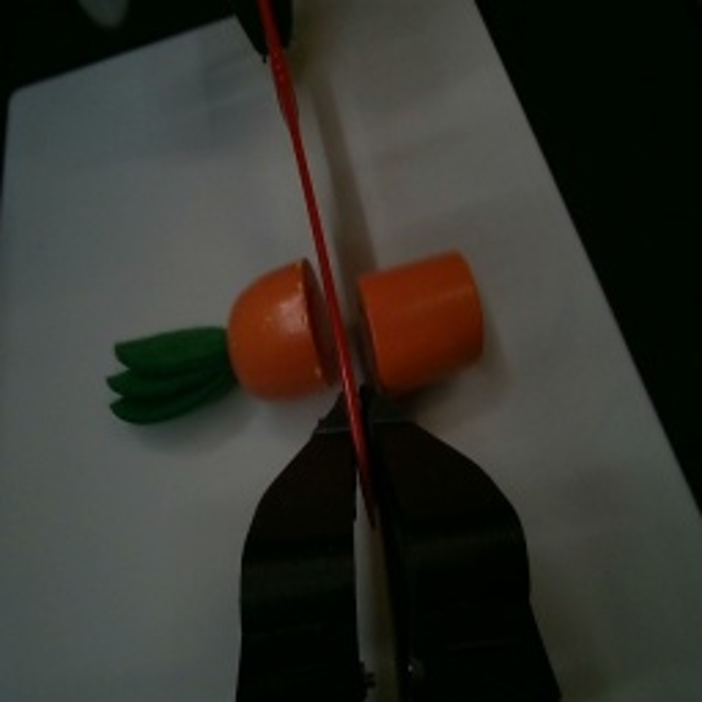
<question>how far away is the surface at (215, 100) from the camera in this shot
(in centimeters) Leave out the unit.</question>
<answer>21.8</answer>
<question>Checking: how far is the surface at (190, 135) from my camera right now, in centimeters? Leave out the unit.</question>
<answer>21.3</answer>
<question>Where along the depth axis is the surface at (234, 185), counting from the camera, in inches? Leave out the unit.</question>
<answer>7.9</answer>
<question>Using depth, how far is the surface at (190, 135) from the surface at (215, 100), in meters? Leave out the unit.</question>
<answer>0.019</answer>
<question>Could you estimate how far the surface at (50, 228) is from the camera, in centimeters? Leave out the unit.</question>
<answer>20.6</answer>
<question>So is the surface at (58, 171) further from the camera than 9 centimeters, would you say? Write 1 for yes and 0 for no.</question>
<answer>1</answer>
